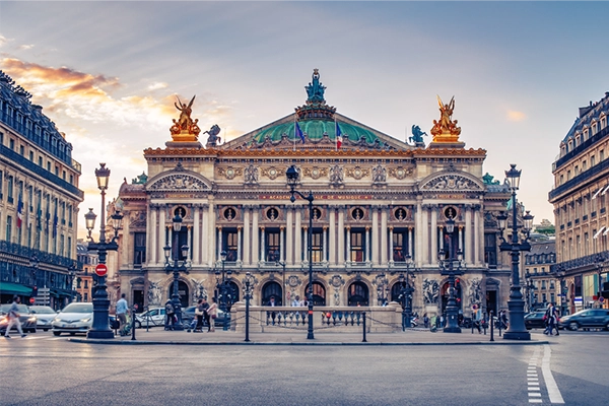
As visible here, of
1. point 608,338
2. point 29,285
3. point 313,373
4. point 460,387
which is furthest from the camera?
point 29,285

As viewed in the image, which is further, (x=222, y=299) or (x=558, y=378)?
(x=222, y=299)

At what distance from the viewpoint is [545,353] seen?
27.7m

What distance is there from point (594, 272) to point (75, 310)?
48.7m

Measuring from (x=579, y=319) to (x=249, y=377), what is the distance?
142ft

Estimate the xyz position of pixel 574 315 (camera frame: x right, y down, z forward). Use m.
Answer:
(17.32, 7.18, 57.44)

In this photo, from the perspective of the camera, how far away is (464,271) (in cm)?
7938

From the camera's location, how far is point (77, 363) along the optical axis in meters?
21.1

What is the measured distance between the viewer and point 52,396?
46.7 feet

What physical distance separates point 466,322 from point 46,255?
3643cm

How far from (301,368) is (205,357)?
4478mm

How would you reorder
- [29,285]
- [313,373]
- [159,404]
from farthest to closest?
[29,285] → [313,373] → [159,404]

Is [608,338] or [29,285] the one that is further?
[29,285]

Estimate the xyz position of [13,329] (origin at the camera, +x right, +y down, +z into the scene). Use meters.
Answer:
(-15.30, 6.65, 47.19)

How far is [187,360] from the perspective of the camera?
2275cm

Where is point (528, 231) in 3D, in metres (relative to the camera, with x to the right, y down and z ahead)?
(13.88, 1.79, 55.62)

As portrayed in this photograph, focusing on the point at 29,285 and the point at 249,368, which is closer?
the point at 249,368

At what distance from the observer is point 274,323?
161 ft

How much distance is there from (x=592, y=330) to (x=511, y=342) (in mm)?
26659

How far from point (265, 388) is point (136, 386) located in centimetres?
230

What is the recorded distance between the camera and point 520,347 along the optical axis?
1254 inches

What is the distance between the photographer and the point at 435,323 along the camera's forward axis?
54.3 metres

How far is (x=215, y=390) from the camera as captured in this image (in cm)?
1546
